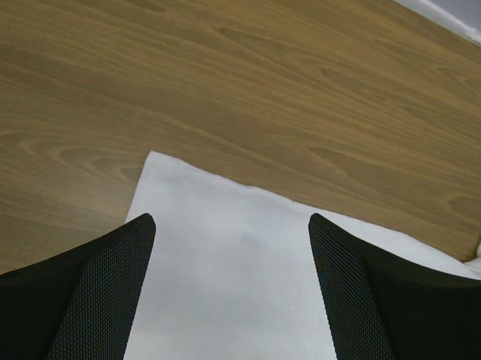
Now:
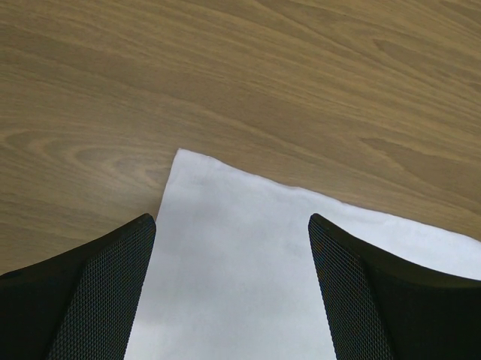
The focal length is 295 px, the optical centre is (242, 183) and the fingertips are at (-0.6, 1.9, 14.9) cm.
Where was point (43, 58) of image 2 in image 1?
[37, 72]
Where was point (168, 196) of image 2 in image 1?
[140, 191]
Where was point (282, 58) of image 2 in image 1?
[242, 80]
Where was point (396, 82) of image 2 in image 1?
[340, 103]
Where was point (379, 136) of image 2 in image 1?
[326, 146]
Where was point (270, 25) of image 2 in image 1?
[232, 53]
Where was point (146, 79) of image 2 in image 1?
[125, 93]
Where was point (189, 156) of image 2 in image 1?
[159, 157]
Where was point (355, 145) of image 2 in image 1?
[305, 154]
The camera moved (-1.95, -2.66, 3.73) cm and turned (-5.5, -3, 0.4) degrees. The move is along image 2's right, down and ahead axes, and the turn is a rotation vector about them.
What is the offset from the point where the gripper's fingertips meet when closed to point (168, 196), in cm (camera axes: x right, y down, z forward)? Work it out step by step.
Same point in image 1: (140, 191)
Lens distortion: small
Without the rotation = (140, 191) rotated by (5.5, 3, -0.4) degrees = (157, 163)
Parallax in y = 163 - 196 = -33 px
Pixels from centre = 163 - 183 = -20 px
Depth = (focal length * move down - pixels from centre * move ahead) / parallax = (295 * (-2.66) - (-20) * 3.73) / (-33) = (-784.7 - (-74.6)) / (-33) = -710.1 / (-33) = 21.5 cm
Right of the camera = (x - centre x) * depth / focal length = (168 - 242) * 21.5 / 295 = -5.4 cm
Down from the camera = (y - centre y) * depth / focal length = (196 - 183) * 21.5 / 295 = 0.9 cm
From the fingertips = (right, down, depth) - fingertips = (-5.4, 0.9, 21.5) - (-0.6, 1.9, 14.9) = (-4.8, -1.0, 6.6) cm
Between the fingers? no
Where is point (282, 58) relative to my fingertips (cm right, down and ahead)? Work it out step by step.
Same point in image 1: (242, 80)
Lens distortion: small
Without the rotation = (242, 80) rotated by (5.5, 3, -0.4) degrees = (257, 47)
Parallax in x = 257 - 282 = -25 px
Pixels from centre = 257 - 242 = 15 px
Depth = (focal length * move right - pixels from centre * move ahead) / parallax = (295 * (-1.95) - 15 * 3.73) / (-25) = (-575.25 - 55.95) / (-25) = -631.2 / (-25) = 25.2 cm
Right of the camera = (x - centre x) * depth / focal length = (282 - 242) * 25.2 / 295 = 3.4 cm
Down from the camera = (y - centre y) * depth / focal length = (58 - 183) * 25.2 / 295 = -10.7 cm
From the fingertips = (right, down, depth) - fingertips = (3.4, -10.7, 25.2) - (-0.6, 1.9, 14.9) = (4.0, -12.6, 10.3) cm
Between the fingers? no
